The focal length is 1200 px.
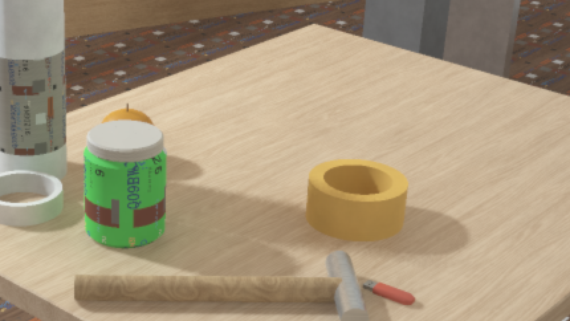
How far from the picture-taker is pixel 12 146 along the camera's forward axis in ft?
4.38

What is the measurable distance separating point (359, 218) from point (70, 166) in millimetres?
366

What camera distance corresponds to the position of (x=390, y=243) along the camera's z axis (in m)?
1.29

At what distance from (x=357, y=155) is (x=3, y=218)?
457 millimetres

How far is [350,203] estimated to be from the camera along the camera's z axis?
4.168 feet

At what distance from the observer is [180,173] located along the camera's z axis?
1417mm

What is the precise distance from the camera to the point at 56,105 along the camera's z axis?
4.385ft

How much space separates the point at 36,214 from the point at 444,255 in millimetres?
437

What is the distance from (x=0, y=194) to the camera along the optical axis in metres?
1.33

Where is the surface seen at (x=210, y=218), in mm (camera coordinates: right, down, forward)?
(-82, 64, 1315)

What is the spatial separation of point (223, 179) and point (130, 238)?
0.676 ft

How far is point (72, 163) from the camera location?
1.42 m

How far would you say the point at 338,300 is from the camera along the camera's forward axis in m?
1.14

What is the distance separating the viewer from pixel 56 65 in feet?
4.33

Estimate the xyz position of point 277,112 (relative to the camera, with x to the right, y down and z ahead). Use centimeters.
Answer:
(-1.0, -6.5, 160.9)

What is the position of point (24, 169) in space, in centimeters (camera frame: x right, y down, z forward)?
(-29.7, 0.9, 134.6)

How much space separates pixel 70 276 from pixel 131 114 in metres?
0.28
